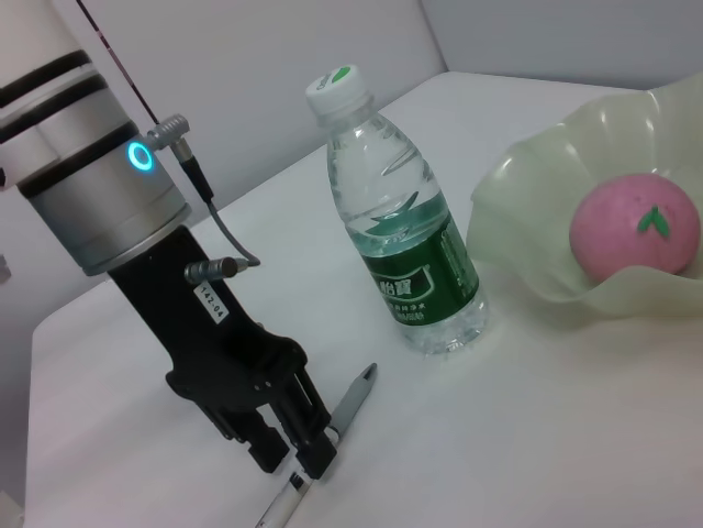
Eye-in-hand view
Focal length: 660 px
Give me the depth of the bottle near (401, 237). Use cm. Answer in a sentence. -> The distance from the camera to the bottle near (401, 237) is 36.9 cm.
I need the actual distance from the bottle near (401, 237) to the spot at (554, 185), not the on-screen one. Use cm. Reply in plain English. -> Straight-line distance, the bottle near (401, 237) to the spot at (554, 185): 15.1 cm.
Which would the camera see as farther away: the spot at (629, 507) or the spot at (163, 497)? Answer in a sentence. -> As for the spot at (629, 507) and the spot at (163, 497), the farther away is the spot at (163, 497).
Which sits in front relative to the camera, the spot at (644, 128) or the spot at (401, 70)? Answer in a sentence. -> Of the spot at (644, 128) and the spot at (401, 70), the lower depth value goes to the spot at (644, 128).
the spot at (554, 185) or the spot at (287, 475) nearer to camera
Answer in a sentence. -> Between the spot at (554, 185) and the spot at (287, 475), the one closer to the camera is the spot at (287, 475).
